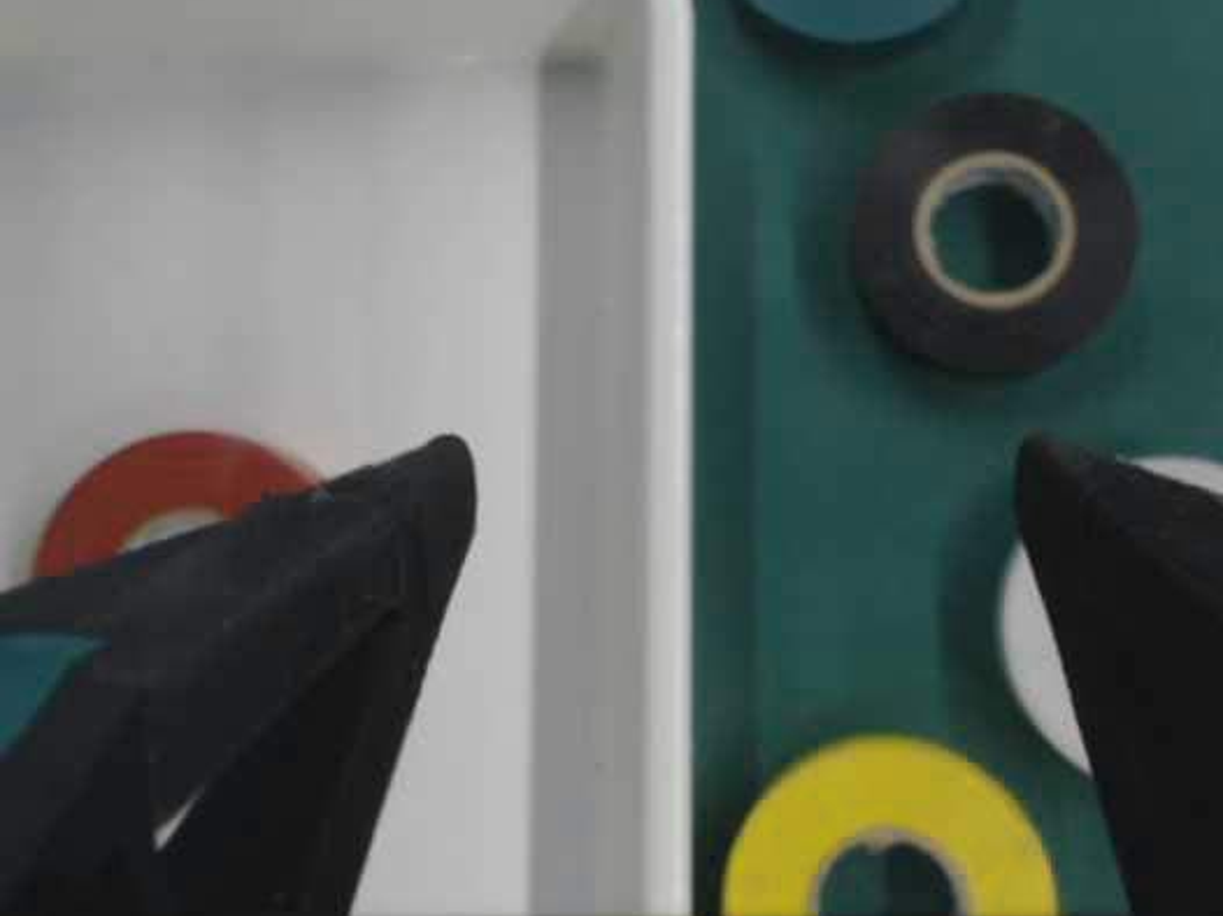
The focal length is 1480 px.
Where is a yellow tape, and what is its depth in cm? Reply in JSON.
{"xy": [870, 789], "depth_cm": 33.7}
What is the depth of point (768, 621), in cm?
36.1
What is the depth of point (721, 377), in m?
0.370
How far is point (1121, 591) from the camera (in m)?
0.131
